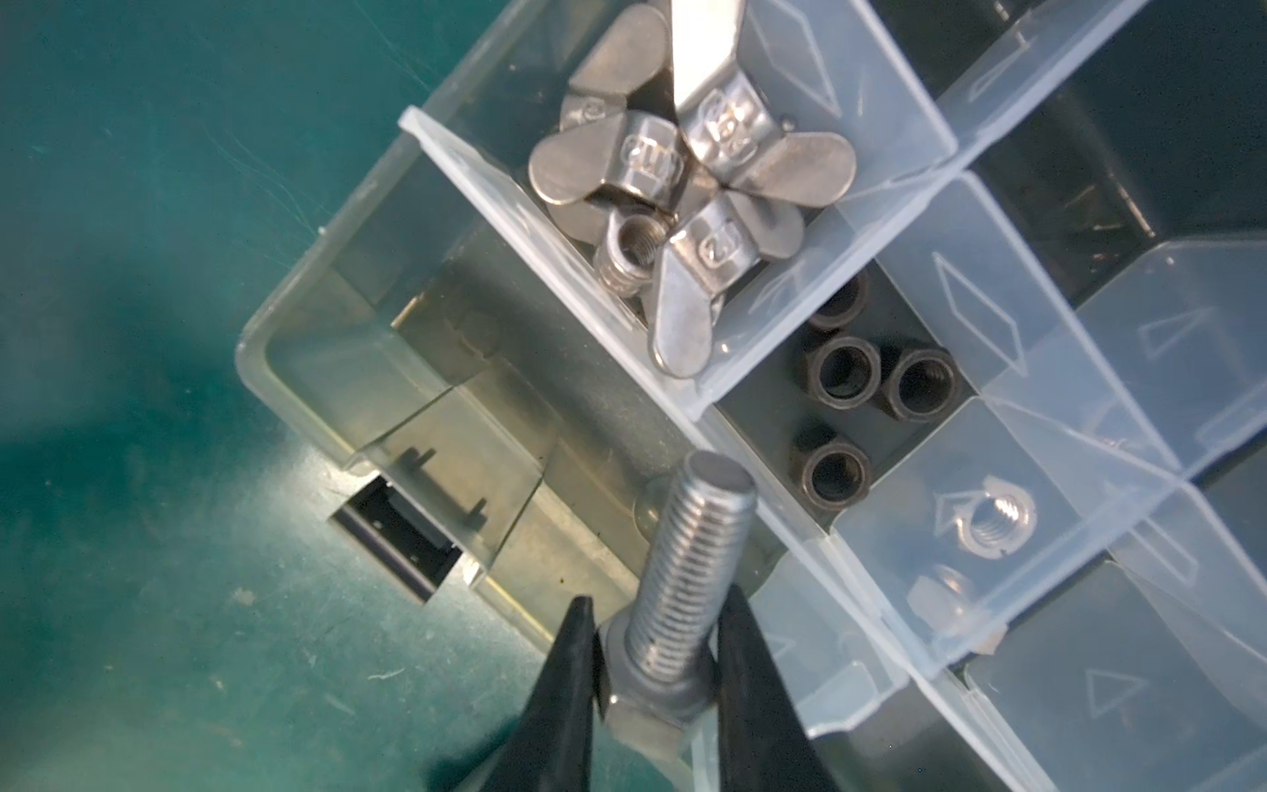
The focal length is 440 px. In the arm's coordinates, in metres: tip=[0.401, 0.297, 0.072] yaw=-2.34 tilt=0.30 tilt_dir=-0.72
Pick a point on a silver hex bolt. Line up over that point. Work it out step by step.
Silver hex bolt: pixel (686, 583)
Going straight down, the gripper lands at: (633, 635)
Error right in the image ≈ 0.010 m
Error up in the image ≈ 0.022 m
Image right, in the arm's axes = (cos(yaw), sin(yaw)) = (cos(-2.34), sin(-2.34)) = (-0.696, -0.718)
Image up, in the arm's axes = (-sin(yaw), cos(yaw)) = (0.718, -0.696)
Move = error right * image right + error up * image up = 0.010 * (-0.696, -0.718) + 0.022 * (0.718, -0.696) = (0.009, -0.022) m
Goal = tip + move = (0.401, 0.297) + (0.009, -0.022) = (0.410, 0.275) m
Length of the move = sqrt(0.009^2 + (-0.022)^2) = 0.024 m
Lined up before the move (within 0.02 m)? 0.024 >= 0.02, so no
